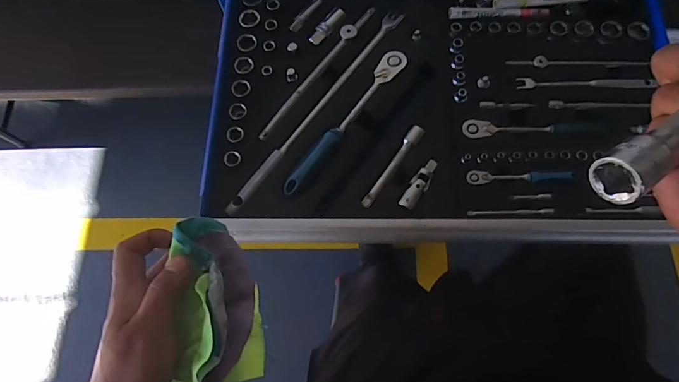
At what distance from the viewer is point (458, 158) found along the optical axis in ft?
1.583

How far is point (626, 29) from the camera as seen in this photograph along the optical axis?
20.33 inches

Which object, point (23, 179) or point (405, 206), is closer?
point (405, 206)

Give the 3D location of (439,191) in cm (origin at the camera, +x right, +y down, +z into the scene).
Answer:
(12.0, 0.0, 46.9)

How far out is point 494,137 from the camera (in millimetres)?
489

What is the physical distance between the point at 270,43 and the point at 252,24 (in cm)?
3.7

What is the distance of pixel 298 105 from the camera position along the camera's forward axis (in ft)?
1.685

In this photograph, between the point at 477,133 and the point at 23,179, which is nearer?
the point at 477,133

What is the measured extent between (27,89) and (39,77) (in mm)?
59

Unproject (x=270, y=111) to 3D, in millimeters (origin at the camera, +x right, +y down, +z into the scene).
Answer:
(-86, -100, 502)

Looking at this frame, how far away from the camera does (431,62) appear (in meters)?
0.523

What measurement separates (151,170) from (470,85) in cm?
136.7

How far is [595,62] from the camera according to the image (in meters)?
0.513

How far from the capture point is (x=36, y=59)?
54.68 inches

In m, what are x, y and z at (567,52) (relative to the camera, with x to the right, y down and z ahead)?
(0.309, -0.189, 0.521)

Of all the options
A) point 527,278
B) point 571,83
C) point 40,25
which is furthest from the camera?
point 40,25

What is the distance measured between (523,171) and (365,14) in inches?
11.76

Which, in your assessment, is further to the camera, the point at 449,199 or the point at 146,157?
the point at 146,157

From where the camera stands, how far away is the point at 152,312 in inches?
11.83

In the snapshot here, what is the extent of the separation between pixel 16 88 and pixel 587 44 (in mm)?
1618

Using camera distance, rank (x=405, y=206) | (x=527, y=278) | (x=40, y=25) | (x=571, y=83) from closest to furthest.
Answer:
(x=527, y=278)
(x=405, y=206)
(x=571, y=83)
(x=40, y=25)

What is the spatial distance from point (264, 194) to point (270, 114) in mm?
101

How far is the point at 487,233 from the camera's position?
419 mm
